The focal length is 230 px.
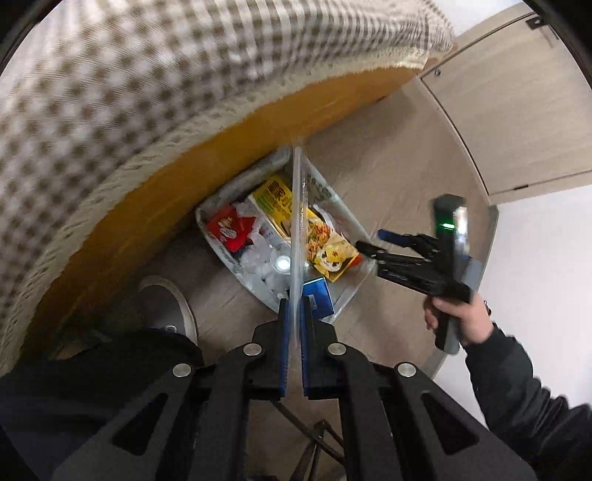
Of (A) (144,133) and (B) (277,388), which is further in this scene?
(A) (144,133)

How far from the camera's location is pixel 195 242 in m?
0.487

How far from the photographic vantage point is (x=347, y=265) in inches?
16.79

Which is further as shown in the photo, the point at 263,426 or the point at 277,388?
the point at 263,426

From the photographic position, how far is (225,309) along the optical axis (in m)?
0.497

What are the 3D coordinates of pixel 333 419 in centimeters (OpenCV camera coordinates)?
(12.6, 53.1, 55.9)

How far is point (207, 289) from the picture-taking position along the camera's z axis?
48.8 centimetres

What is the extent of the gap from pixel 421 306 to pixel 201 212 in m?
0.768

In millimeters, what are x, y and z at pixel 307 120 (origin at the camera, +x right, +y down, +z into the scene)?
(23, -210, 332)

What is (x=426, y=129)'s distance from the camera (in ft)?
2.769

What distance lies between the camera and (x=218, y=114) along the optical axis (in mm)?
141

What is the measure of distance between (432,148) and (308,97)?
0.916 metres

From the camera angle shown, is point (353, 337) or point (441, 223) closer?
point (441, 223)

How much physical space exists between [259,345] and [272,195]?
15.23 inches

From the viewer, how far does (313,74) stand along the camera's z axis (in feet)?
0.537

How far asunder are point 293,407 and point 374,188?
0.691m

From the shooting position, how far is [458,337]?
0.231m

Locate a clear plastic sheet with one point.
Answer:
[298,222]
